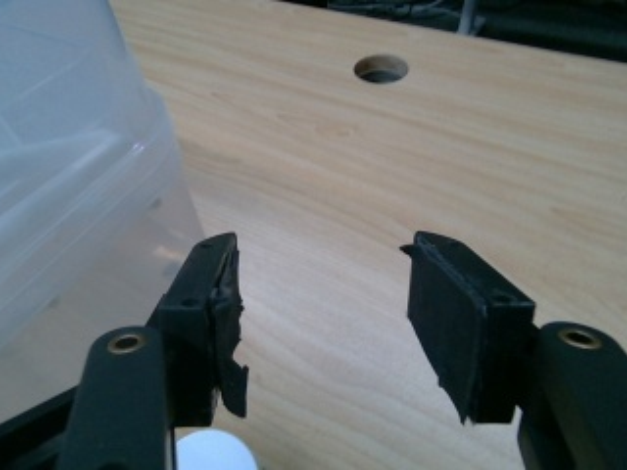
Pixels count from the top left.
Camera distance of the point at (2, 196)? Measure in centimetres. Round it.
14 centimeters
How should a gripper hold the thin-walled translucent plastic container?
Gently, without squeezing hard
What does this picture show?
Two black gripper jaws with ragged pads are held open over a light wood-grain surface, with a translucent plastic container on the left and a round hole near the top.
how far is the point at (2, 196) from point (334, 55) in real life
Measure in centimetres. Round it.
34 centimeters
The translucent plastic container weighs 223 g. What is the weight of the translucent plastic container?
223 g
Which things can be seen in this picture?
Gripper jaws, translucent plastic container, wooden surface with a round hole, white rounded object
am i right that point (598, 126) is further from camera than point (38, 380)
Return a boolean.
true
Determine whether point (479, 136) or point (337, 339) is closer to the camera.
point (337, 339)
